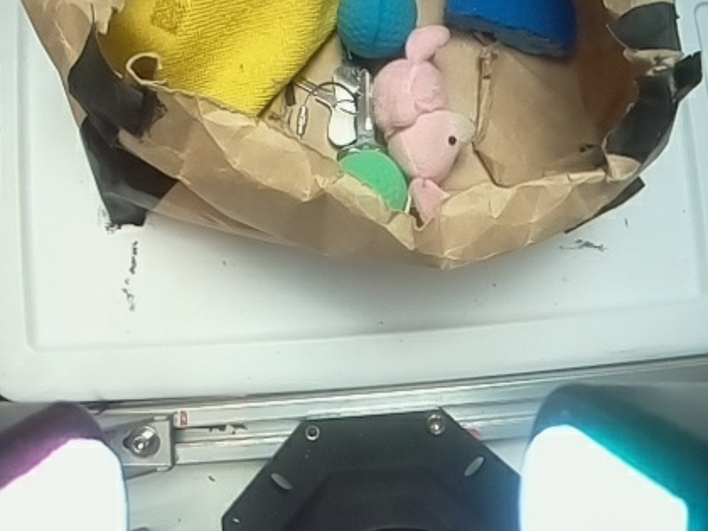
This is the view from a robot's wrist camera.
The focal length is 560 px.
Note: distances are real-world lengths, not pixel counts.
the point at (373, 63) / the point at (520, 73) distance = 80 mm
3D dist the point at (408, 179) to the point at (429, 182) = 10 mm
camera distance the point at (646, 262) minus the point at (408, 179) = 62 mm
viewer distance to the point at (373, 63) = 294 mm
the point at (690, 238) camera distance = 337 mm
depth of the point at (520, 73) = 303 mm
the point at (429, 182) depth = 269 mm
sensor-to-point at (511, 66) distance = 303 mm
